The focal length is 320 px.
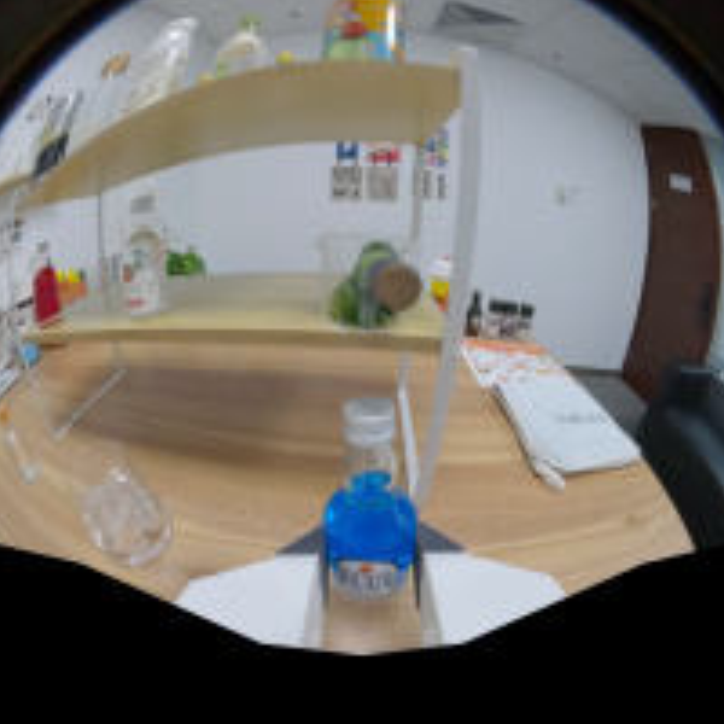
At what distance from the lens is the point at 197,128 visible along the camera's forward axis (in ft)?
0.590

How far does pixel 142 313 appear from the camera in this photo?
0.199 metres

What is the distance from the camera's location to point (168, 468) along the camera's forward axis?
0.270m

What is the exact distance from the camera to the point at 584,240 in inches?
69.15

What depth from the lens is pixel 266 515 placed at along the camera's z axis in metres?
0.238

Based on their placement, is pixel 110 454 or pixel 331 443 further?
pixel 331 443

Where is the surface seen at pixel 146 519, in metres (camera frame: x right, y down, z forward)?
(-0.164, 0.118, 0.175)

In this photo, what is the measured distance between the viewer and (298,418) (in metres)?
0.369

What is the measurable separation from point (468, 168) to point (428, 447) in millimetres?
181

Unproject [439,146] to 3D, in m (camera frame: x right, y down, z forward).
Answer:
(0.481, -1.348, 1.587)

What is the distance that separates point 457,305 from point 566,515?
0.781 ft

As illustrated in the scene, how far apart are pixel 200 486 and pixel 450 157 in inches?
81.67

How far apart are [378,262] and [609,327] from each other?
9.268 ft

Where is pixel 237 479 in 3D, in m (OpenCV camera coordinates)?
(-0.120, 0.112, 0.273)

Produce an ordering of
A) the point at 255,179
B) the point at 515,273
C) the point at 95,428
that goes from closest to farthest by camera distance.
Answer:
the point at 95,428 < the point at 255,179 < the point at 515,273

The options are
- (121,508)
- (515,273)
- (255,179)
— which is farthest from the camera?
(515,273)

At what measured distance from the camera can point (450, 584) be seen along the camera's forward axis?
6.9 centimetres

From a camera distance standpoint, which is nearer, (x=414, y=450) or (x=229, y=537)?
(x=229, y=537)

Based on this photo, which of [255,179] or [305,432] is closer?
[305,432]

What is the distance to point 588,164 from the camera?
4.846ft

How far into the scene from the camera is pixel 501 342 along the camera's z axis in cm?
63.1

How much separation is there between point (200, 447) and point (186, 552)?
136 millimetres

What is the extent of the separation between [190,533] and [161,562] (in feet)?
0.134
